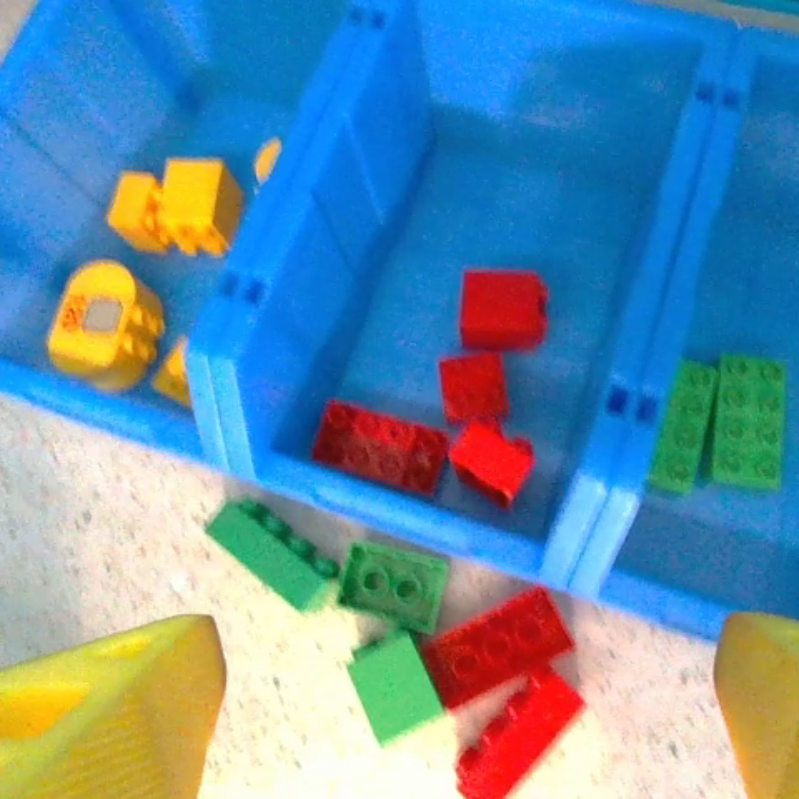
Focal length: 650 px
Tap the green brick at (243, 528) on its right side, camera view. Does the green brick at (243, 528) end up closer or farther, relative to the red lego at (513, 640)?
Farther.
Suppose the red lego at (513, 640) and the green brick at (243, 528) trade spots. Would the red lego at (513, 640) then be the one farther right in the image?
No.
